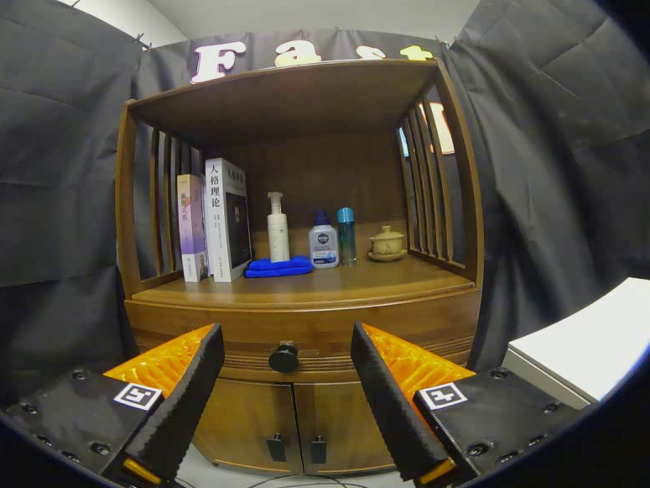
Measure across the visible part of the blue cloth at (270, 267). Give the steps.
Real size ≈ 12.8 cm
Edges: (247, 269), (311, 264)
Size in the image = √((311 − 247)² + (269 − 264)²) = 64 px
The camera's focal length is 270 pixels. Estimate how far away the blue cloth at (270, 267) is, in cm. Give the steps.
Distance = focal length × real size / size in the image = 270 × 12.8 / 64 = 54.0 cm
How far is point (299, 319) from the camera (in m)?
0.333
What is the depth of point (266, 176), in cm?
71.3
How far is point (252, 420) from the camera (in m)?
0.336
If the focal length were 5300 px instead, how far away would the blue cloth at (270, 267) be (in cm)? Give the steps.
Distance = focal length × real size / size in the image = 5300 × 12.8 / 64 = 1060.0 cm
